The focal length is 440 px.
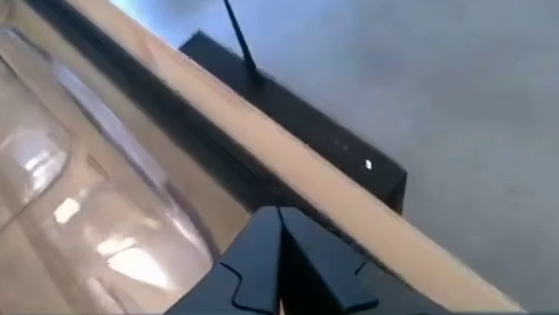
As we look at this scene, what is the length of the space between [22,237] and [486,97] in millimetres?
1002

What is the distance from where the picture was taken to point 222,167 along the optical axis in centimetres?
22.9

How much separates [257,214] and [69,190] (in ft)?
0.623

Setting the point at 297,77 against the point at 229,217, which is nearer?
the point at 229,217

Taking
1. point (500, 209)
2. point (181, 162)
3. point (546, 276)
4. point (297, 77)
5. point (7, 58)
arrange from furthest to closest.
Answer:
point (297, 77), point (500, 209), point (546, 276), point (7, 58), point (181, 162)

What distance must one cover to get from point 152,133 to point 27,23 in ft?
0.576

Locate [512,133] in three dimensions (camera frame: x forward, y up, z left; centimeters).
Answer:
(95.8, 5.0, -48.4)

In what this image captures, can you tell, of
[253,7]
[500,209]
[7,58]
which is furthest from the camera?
[253,7]

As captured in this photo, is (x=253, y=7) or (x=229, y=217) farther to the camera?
(x=253, y=7)

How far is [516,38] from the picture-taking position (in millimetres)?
1081

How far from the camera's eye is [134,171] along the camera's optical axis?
24.6cm

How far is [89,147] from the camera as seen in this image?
0.856ft

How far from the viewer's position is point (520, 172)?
2.980 ft

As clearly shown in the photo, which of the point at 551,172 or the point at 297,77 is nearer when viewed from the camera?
the point at 551,172

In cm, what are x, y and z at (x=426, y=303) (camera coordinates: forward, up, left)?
(6.4, -2.1, -2.1)

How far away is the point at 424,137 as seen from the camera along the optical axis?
3.259ft

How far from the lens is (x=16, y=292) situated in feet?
0.738

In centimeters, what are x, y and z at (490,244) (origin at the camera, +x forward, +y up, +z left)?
(85.2, -16.1, -39.1)

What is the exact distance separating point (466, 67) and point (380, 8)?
295 millimetres

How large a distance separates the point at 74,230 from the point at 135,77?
0.325ft

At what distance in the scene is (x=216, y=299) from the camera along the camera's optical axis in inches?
2.43

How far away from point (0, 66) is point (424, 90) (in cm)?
92.9

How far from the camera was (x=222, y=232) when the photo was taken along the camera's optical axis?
21.8 cm
